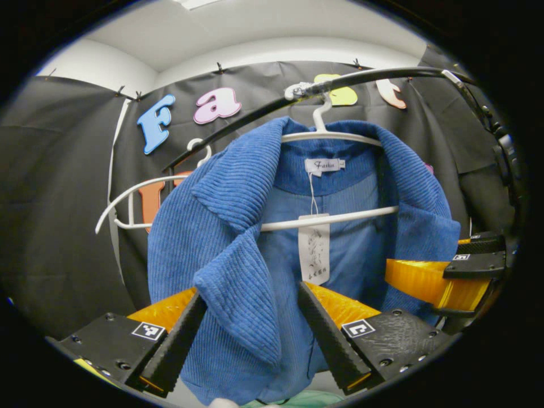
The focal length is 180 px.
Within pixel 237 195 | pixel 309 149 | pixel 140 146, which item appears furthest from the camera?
pixel 140 146

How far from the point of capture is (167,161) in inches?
25.11

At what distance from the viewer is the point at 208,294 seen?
0.09m

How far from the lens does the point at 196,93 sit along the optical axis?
2.200 feet

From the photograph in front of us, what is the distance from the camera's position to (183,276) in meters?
0.12

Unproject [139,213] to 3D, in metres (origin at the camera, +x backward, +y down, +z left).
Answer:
(-0.612, 0.044, 0.555)

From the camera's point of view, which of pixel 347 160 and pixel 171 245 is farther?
pixel 347 160

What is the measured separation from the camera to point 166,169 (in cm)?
42.3

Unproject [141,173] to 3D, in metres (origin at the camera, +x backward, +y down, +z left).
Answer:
(-0.632, -0.160, 0.565)

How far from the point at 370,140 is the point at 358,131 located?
0.02 meters

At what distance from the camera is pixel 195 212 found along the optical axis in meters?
0.13

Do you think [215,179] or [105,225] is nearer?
[215,179]

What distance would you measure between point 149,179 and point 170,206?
2.189 ft

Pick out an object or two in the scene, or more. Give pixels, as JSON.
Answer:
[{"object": "black rail", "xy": [373, 76]}, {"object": "blue corduroy jacket", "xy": [231, 238]}, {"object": "white hanger", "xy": [333, 219]}]

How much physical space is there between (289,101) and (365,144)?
0.360ft

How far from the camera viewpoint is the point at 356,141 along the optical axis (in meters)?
0.17

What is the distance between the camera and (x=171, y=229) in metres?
0.13

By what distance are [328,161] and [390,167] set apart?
67mm
